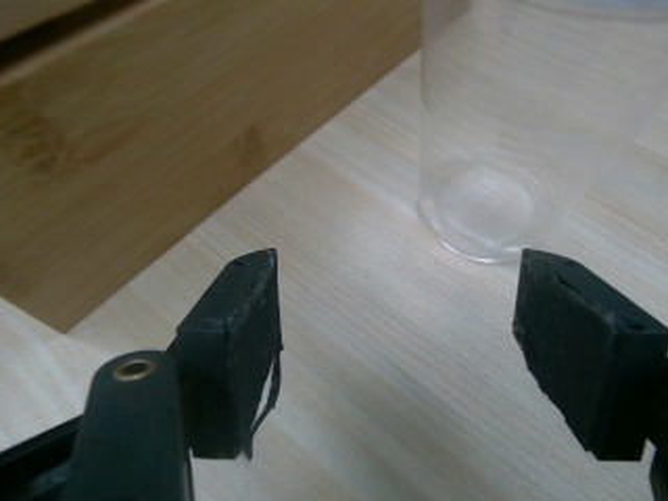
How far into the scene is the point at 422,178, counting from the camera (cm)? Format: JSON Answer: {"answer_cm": 14.6}
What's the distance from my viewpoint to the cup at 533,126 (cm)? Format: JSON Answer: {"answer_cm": 9.3}
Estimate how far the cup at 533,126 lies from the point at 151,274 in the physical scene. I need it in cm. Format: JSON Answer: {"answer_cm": 12.5}
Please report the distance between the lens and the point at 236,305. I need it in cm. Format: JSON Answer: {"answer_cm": 7.3}
